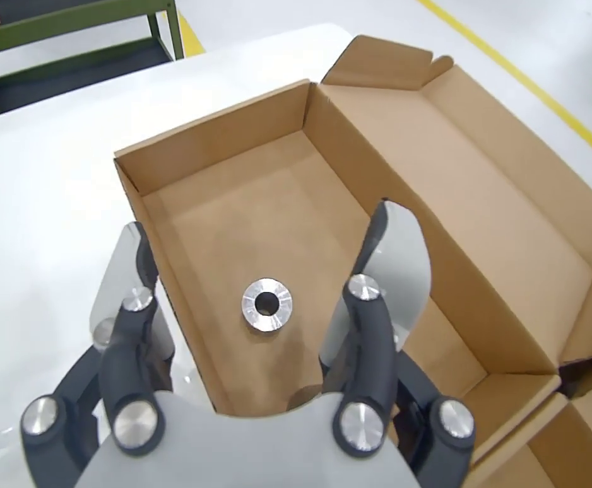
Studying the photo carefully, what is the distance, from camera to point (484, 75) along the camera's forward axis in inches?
53.71

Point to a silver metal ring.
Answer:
(267, 304)

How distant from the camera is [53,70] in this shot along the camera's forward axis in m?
0.92

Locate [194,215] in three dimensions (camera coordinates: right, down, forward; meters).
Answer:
(-0.103, -0.028, 0.293)

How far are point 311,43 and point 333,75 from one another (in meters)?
0.17

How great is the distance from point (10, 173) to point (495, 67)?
72.80 inches

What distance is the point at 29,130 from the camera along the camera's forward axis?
1.036 ft

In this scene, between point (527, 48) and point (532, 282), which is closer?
point (532, 282)

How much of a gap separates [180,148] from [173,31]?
2.646ft

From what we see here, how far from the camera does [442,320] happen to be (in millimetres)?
284

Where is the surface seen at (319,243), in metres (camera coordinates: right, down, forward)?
(0.020, -0.001, 0.298)

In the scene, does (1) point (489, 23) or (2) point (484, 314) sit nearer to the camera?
(2) point (484, 314)

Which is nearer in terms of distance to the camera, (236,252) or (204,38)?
(236,252)

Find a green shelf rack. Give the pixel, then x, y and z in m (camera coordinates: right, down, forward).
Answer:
[27, 4], at (-0.747, -0.667, 0.666)

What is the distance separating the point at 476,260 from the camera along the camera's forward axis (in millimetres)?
239

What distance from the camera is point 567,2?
1785 millimetres

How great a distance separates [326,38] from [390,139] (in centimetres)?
25.2

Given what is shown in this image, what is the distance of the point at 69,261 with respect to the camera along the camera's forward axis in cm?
26.8

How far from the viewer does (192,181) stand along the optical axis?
0.31 m
